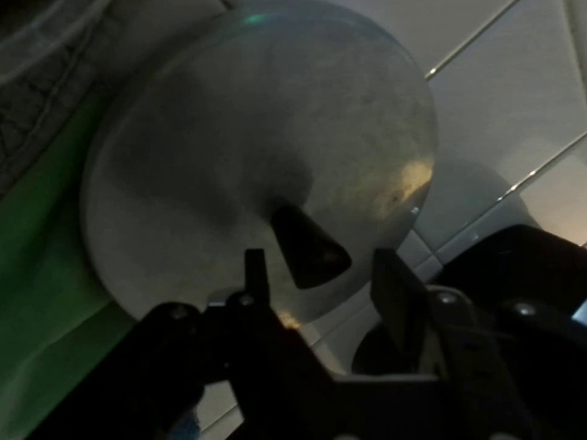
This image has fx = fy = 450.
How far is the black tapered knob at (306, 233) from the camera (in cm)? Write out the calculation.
True size ≈ 3.2 cm
Opposite edges: (295, 205), (327, 282)
Size in the image = √((327 - 295)² + (282 - 205)²) = 83 px
Depth = focal length × true size / size in the image = 450 × 3.2 / 83 = 17.3 cm
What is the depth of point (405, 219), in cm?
20.5
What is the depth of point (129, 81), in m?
0.147
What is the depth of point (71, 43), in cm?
14.0
